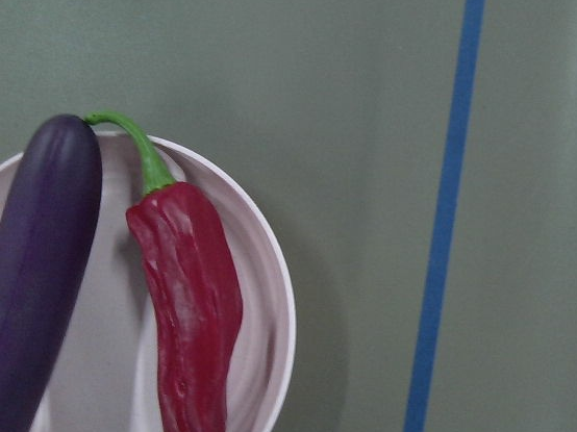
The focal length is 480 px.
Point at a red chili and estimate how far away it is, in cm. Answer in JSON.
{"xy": [177, 228], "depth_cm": 22.1}
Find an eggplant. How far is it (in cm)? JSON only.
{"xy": [52, 207], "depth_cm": 22.3}
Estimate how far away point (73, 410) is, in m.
0.242
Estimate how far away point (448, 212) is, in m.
0.253
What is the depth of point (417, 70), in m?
0.262
